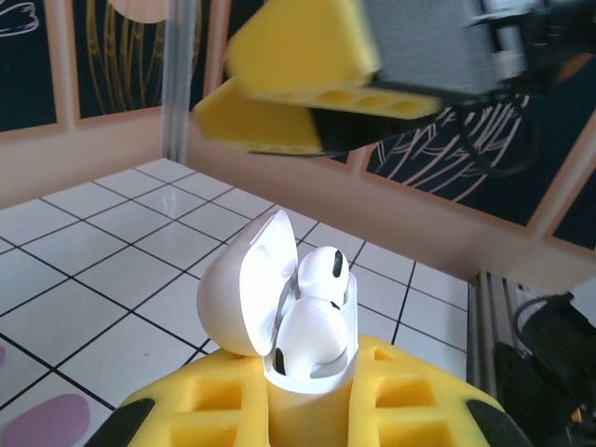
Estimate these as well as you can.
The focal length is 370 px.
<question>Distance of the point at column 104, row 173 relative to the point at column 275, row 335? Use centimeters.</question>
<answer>About 76.1 cm.</answer>
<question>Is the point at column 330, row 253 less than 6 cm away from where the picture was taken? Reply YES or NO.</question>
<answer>NO.</answer>
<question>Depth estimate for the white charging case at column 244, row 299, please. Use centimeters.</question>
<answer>About 7.1 cm.</answer>
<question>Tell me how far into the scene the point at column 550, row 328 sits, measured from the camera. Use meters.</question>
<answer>About 0.377 m.</answer>
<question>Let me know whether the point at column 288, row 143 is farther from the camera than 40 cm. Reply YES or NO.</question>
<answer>NO.</answer>
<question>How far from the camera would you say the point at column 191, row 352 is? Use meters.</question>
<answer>About 0.412 m.</answer>
